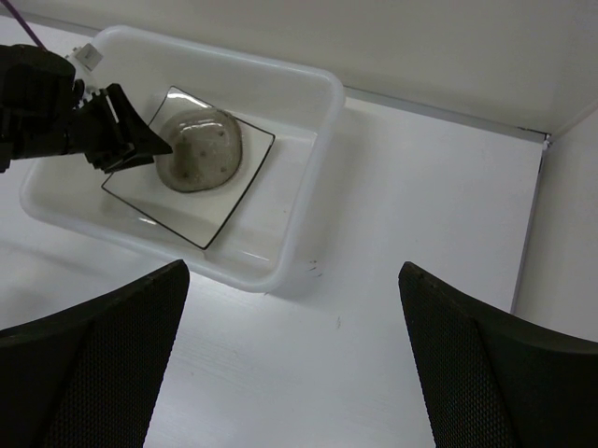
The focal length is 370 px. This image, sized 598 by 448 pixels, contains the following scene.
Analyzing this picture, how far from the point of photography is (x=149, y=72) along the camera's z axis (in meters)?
0.598

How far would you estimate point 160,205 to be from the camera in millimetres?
593

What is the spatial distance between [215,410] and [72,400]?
0.520m

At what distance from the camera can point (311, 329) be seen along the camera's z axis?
545 millimetres

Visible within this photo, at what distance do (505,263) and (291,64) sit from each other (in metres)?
0.425

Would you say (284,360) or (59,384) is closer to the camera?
(59,384)

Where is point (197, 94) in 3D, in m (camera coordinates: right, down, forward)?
(-0.187, -0.216, 0.622)

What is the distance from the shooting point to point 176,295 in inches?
5.32

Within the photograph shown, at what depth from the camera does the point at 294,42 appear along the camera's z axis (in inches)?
22.59

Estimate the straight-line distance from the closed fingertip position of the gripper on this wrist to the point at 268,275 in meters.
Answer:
0.300

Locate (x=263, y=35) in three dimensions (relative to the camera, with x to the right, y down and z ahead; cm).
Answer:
(-6.9, -29.6, 58.1)

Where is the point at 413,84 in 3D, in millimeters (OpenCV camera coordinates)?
(169, -218, 580)

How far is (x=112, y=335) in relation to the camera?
9.1cm

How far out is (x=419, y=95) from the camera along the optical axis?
23.73 inches

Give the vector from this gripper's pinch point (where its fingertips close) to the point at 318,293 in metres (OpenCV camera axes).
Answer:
(0.022, 0.090, 0.407)

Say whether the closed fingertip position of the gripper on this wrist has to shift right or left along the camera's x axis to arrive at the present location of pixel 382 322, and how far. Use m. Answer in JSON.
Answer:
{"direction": "right", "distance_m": 0.117}

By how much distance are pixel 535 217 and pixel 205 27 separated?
0.611m

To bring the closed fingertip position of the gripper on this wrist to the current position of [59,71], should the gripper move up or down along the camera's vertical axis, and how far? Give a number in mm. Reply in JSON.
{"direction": "up", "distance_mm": 173}

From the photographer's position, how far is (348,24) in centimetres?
50.3

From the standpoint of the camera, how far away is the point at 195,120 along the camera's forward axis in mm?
613

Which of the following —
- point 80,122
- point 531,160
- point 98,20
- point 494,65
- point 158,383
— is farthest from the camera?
point 98,20

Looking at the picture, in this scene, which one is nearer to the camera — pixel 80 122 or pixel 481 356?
pixel 481 356

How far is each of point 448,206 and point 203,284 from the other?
40.2cm

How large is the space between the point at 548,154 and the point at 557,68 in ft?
0.532

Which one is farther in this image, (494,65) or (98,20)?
(98,20)

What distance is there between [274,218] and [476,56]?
36.6cm

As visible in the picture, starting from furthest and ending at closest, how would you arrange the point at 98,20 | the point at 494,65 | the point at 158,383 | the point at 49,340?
the point at 98,20
the point at 494,65
the point at 158,383
the point at 49,340
